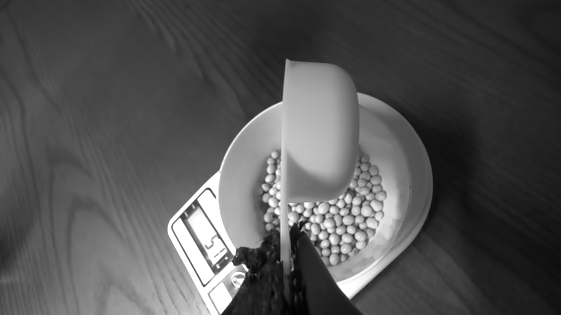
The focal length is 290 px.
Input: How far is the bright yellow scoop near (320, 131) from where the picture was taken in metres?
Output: 0.101 m
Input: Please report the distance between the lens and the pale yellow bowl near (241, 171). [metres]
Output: 0.205 m
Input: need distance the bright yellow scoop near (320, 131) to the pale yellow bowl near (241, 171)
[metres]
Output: 0.113 m
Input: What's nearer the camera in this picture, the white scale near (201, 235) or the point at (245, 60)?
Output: The white scale near (201, 235)
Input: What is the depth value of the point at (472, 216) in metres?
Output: 0.211 m
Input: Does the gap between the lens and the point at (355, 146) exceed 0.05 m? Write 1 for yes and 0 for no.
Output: 1
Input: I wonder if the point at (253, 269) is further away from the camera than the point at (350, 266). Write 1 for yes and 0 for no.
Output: 0
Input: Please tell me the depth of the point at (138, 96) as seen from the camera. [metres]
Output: 0.374 m
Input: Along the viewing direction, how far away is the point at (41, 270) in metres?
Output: 0.319 m
